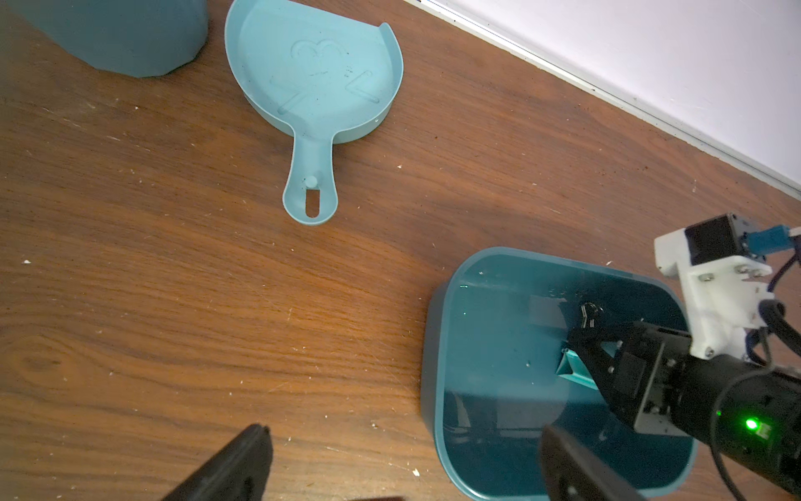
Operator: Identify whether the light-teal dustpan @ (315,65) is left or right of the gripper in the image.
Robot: Easy: left.
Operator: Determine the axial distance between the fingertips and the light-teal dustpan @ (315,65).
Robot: 241mm ahead.
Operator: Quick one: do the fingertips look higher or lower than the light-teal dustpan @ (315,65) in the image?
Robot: The fingertips are lower in the image.
